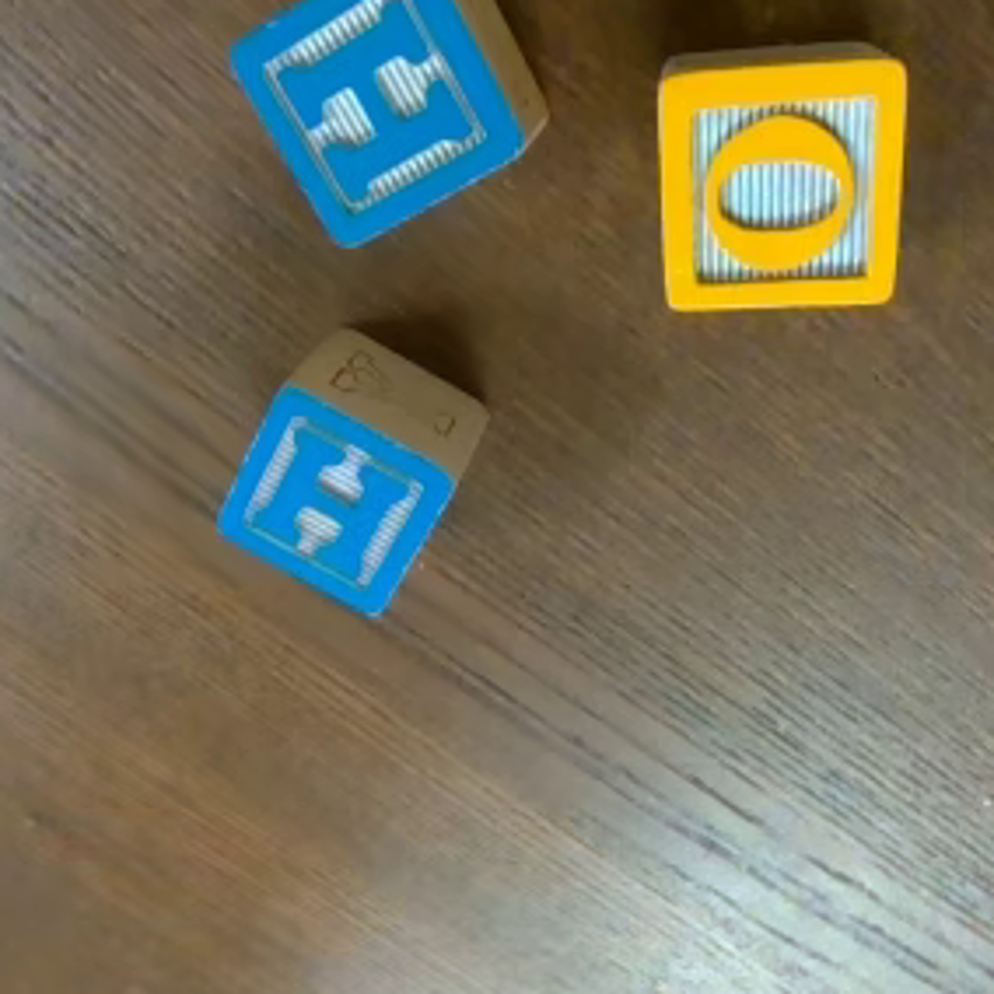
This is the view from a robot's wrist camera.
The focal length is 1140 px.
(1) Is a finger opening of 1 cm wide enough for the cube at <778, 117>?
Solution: No.
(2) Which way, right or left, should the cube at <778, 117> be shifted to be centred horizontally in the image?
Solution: left
